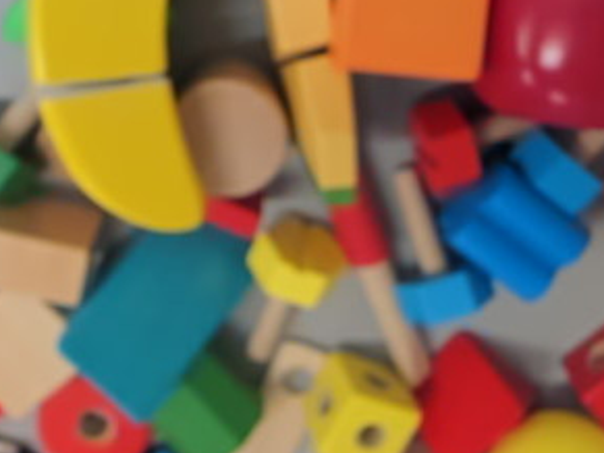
The depth offset of the spot at (385, 404) relative to the spot at (138, 52) is 8.7 cm.
Comparing the spot at (106, 289) and the banana @ (123, 9), the more distant object is the spot at (106, 289).
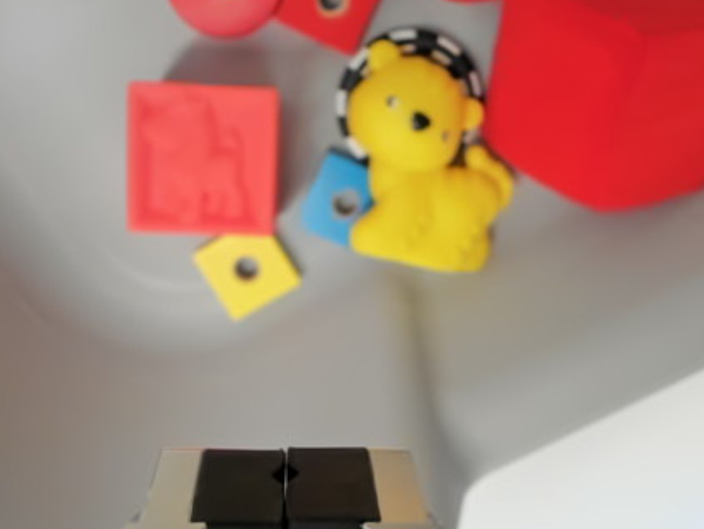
Comparing the flat red square tile @ (204, 156) and the small blue square @ (336, 198), the more distant object is the small blue square.
